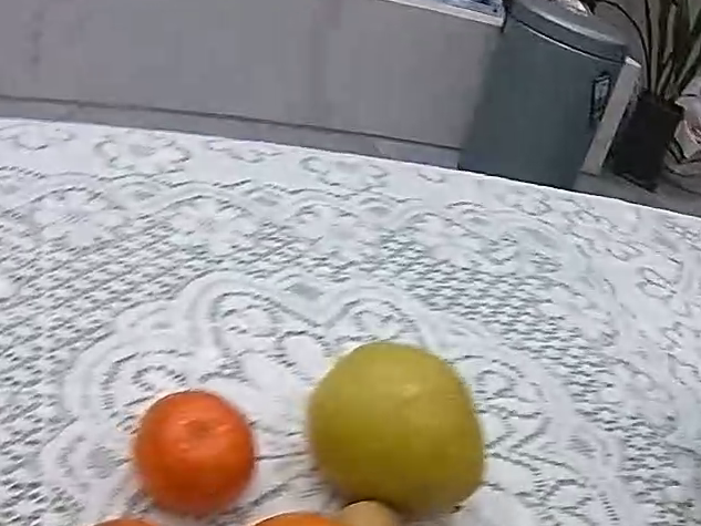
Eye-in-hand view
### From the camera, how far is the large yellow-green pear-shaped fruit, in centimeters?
I'd estimate 28.3 cm.

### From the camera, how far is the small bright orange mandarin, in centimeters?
I'd estimate 27.9 cm.

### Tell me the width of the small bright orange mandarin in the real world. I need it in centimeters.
4.4 cm wide.

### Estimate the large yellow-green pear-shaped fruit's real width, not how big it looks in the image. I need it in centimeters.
It measures about 6.4 cm.

